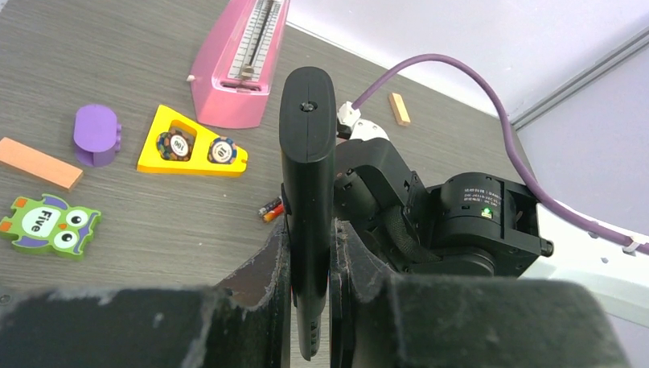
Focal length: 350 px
Q: What is the depth value of pixel (x=556, y=50) in centimetres? Leave out the unit.
A: 83.8
Q: What is the depth value of the flat orange block at (x=33, y=162) in centimetres? Leave out the unit.
A: 34.4
Q: What is the depth value of the slim black plastic remote control at (x=307, y=152) in centimetres? Leave out the unit.
A: 7.9
Q: What is the depth value of pixel (x=228, y=13) in centimetres? Leave out the unit.
A: 41.7
Q: What is the depth value of pixel (x=577, y=262) in centimetres? Leave out the unit.
A: 22.7
Q: What is the depth value of pixel (x=647, y=281) in centimetres? Leave out the unit.
A: 22.1
Q: what is distance of pixel (x=371, y=212) to the camera
Answer in centimetres. Leave out the unit.
A: 26.6
Q: Pixel (x=573, y=254) — depth in centimetres? Leave out the unit.
A: 22.9
